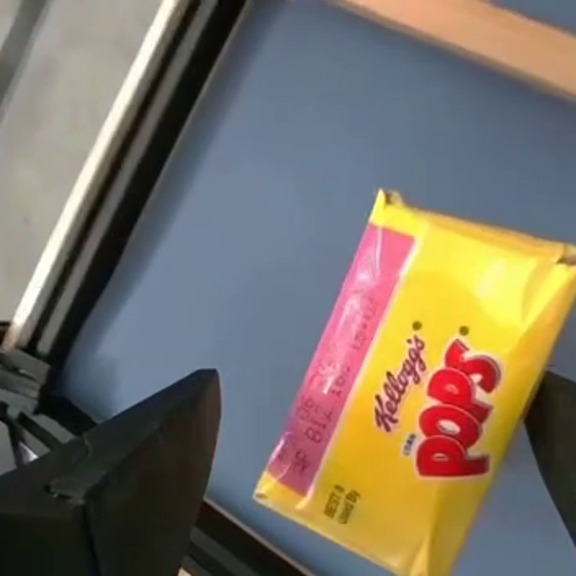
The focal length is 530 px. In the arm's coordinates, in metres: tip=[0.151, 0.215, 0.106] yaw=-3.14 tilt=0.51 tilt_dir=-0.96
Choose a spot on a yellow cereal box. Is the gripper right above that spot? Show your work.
Yellow cereal box: pixel (460, 287)
Spot straight below the gripper: (374, 392)
Offset right in the image ≈ 0.019 m
Offset up in the image ≈ 0.020 m
Image right, in the arm's axes = (cos(yaw), sin(yaw)) = (cos(-3.14), sin(-3.14)) = (-1.000, -0.002)
Image up, in the arm's axes = (-sin(yaw), cos(yaw)) = (0.002, -1.000)
Move = offset right * image right + offset up * image up = 0.019 * (-1.000, -0.002) + 0.020 * (0.002, -1.000) = (-0.019, -0.020) m
Goal = tip + move = (0.151, 0.215) + (-0.019, -0.020) = (0.132, 0.195) m
Distance to move = sqrt((-0.019)^2 + (-0.020)^2) = 0.028 m
Lined up (within 0.02 m)? 0.028 >= 0.02, so no
